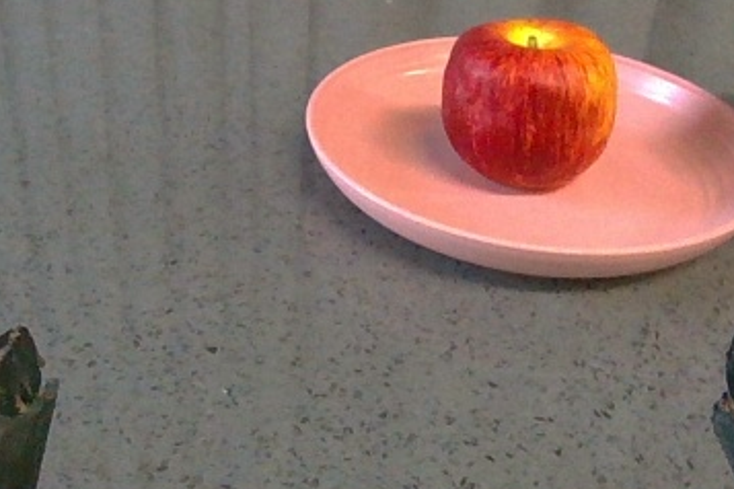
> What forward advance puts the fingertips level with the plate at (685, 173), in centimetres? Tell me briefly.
About 23.2 cm along the axis.
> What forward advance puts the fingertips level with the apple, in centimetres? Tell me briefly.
About 20.7 cm along the axis.
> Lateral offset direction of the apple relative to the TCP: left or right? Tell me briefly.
My answer: right.
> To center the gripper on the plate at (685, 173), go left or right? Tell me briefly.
Right, I think.
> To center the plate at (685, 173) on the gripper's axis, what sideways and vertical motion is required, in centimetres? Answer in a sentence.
Shift 16.4 cm right and 11.4 cm down.
